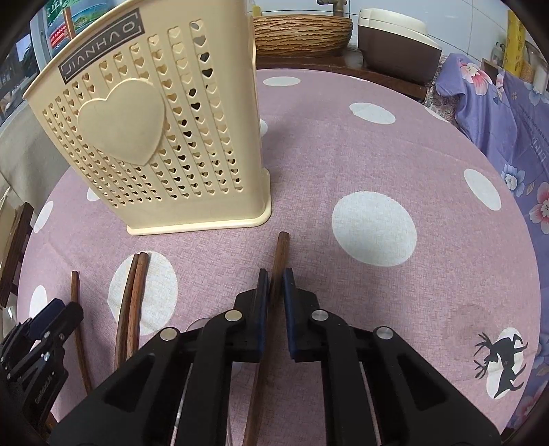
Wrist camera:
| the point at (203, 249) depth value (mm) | 145 |
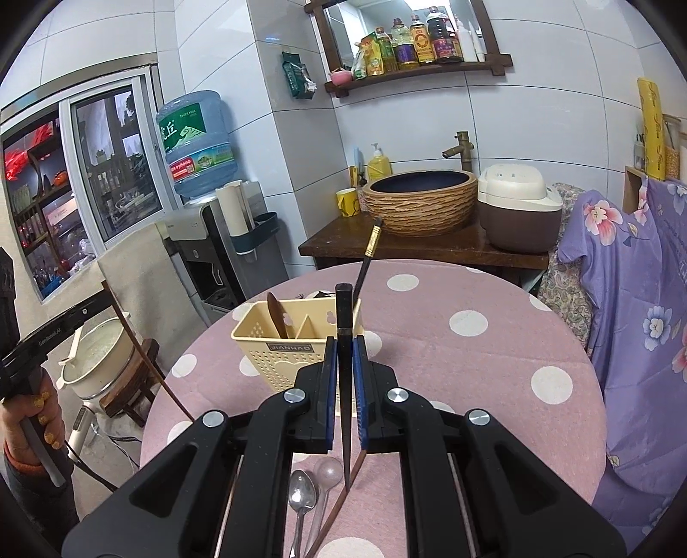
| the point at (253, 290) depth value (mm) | 956 |
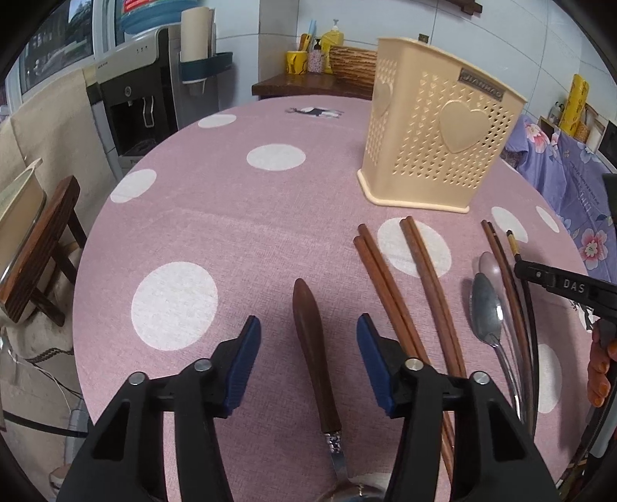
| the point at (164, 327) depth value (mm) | 128 |
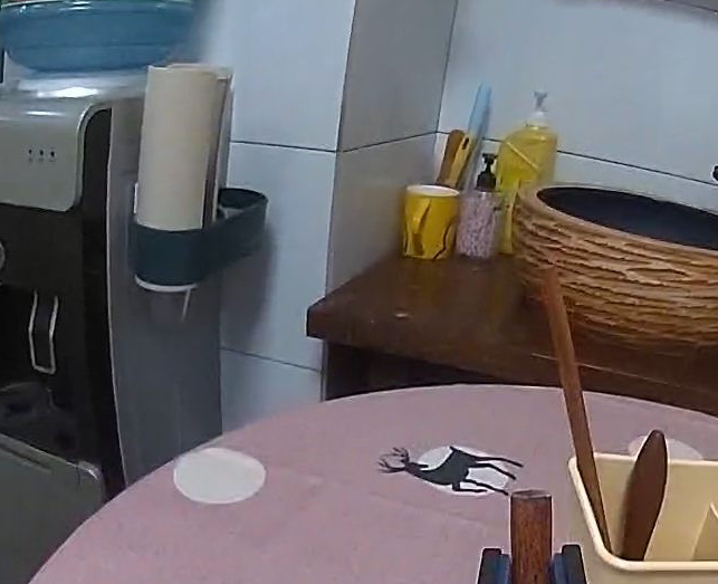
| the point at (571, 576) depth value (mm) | 99 |
